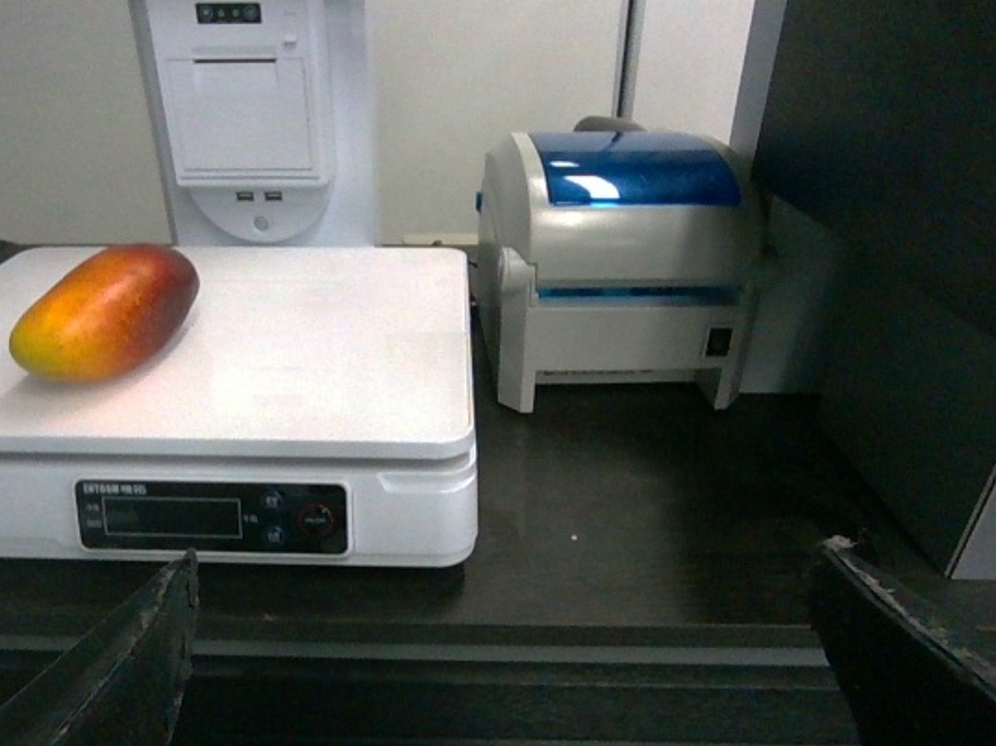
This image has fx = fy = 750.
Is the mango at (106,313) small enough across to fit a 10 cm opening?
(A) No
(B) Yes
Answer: (B) Yes
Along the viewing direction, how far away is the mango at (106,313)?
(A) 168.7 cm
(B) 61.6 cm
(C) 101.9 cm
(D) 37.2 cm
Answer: (D) 37.2 cm
